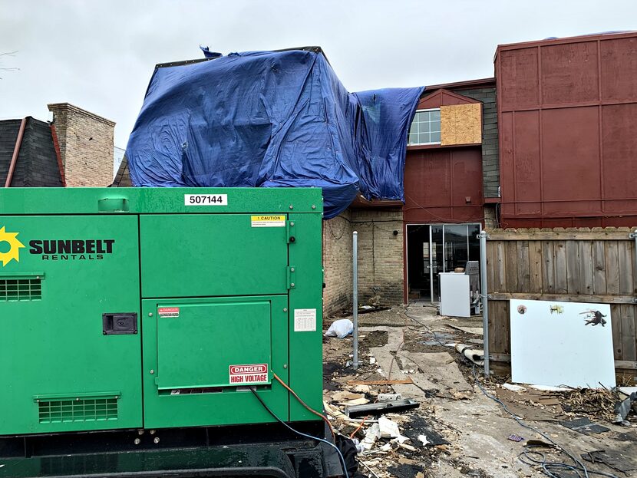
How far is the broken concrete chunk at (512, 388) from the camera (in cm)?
597.3
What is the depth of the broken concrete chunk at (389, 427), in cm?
468.0
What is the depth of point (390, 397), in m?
5.64
